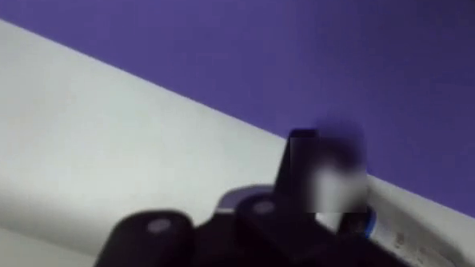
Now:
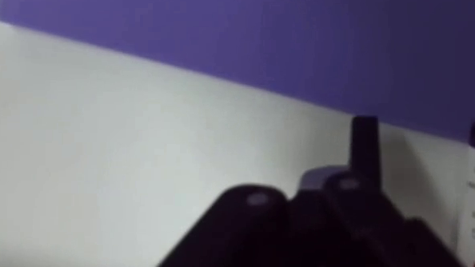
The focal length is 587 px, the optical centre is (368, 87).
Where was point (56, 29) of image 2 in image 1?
[21, 22]
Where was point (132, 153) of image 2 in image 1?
[67, 118]
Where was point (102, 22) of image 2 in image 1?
[57, 24]
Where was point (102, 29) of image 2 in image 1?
[57, 28]
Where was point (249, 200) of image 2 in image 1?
on the gripper
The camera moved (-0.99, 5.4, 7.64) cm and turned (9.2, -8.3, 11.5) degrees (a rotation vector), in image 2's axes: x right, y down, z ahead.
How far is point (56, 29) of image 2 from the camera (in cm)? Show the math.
Same point in image 1: (21, 22)
Lens distortion: small
Corrected for the turn = (21, 22) rotated by (-9.2, 8.3, -11.5) degrees = (130, 175)
Shift in y = 175 - 29 = 146 px
Pixels from centre = 175 - 87 = 88 px
Depth = (focal length · move down - pixels from centre · move ahead) / shift = (587 · 5.4 - 88 · 7.64) / 146 = (3169.8 - 672.32) / 146 = 2497.48 / 146 = 17.1 cm
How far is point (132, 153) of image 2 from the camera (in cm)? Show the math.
Same point in image 1: (67, 118)
Lens distortion: small
Corrected for the turn = (67, 118) rotated by (-9.2, 8.3, -11.5) degrees = (181, 259)
Shift in y = 259 - 153 = 106 px
Pixels from centre = 259 - 87 = 172 px
Depth = (focal length · move down - pixels from centre · move ahead) / shift = (587 · 5.4 - 172 · 7.64) / 106 = (3169.8 - 1314.08) / 106 = 1855.72 / 106 = 17.5 cm
